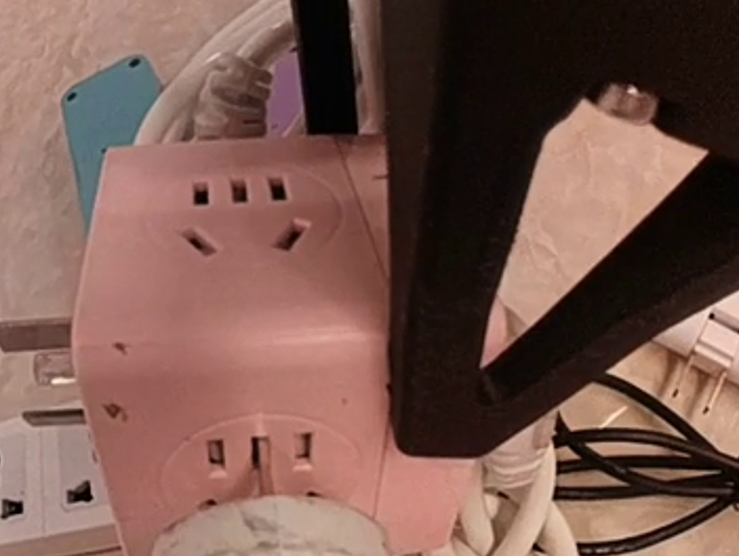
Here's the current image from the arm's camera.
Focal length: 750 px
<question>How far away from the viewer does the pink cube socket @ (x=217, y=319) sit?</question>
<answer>approx. 0.091 metres</answer>
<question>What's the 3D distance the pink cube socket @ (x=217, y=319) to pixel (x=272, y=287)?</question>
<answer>approx. 0.009 metres</answer>
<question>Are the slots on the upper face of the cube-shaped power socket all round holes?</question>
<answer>No, the slots on that face are rectangular, with two of them slanted.</answer>
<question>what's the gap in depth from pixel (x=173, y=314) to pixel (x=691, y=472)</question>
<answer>approx. 0.135 metres</answer>
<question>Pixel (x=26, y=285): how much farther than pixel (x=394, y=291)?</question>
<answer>approx. 0.244 metres</answer>
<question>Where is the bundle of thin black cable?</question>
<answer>It is lying on the surface below the white plug with metal prongs on the right.</answer>
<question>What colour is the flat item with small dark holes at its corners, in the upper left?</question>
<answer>Teal blue</answer>
